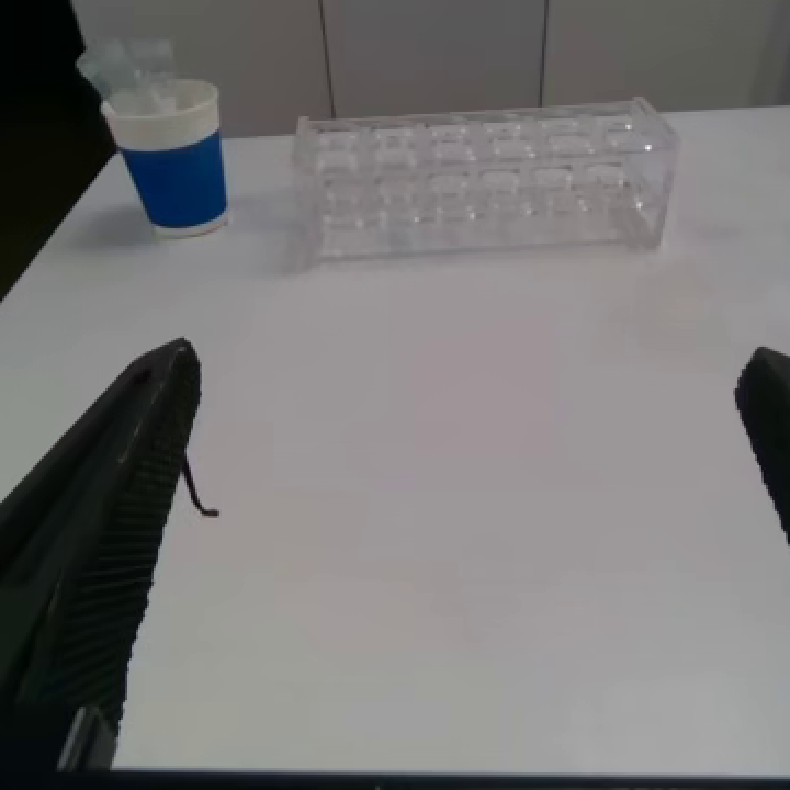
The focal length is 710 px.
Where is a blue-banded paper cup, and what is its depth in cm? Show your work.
Pixel: (167, 141)
Edges: (164, 113), (198, 233)
Size in the image = √((198 − 164)² + (233 − 113)²) = 125 px
True size ≈ 8.6 cm
Distance = focal length × true size ÷ size in the image = 710 × 8.6 ÷ 125 = 48.8 cm
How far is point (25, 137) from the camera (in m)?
2.716
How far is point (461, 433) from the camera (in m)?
0.349
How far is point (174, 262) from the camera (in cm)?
48.8
